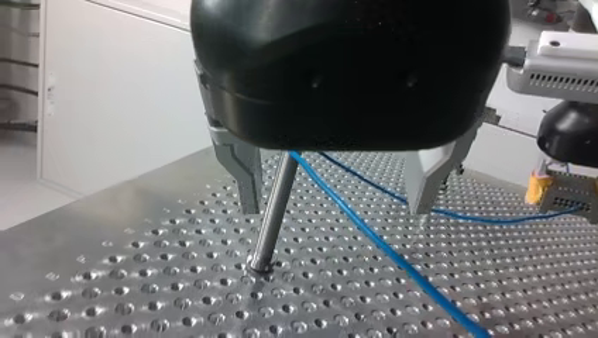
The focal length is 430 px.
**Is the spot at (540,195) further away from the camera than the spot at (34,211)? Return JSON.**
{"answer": false}

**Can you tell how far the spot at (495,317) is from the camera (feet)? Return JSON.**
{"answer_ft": 1.0}

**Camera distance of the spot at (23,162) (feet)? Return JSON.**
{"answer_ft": 5.5}

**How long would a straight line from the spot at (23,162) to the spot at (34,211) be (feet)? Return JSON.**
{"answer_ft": 1.3}

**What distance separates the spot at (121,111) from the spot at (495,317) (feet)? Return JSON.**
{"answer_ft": 4.4}

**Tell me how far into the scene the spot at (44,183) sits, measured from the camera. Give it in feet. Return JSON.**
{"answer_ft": 5.2}

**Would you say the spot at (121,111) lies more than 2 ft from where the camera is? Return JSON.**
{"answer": true}

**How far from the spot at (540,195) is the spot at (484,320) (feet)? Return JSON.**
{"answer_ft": 0.5}

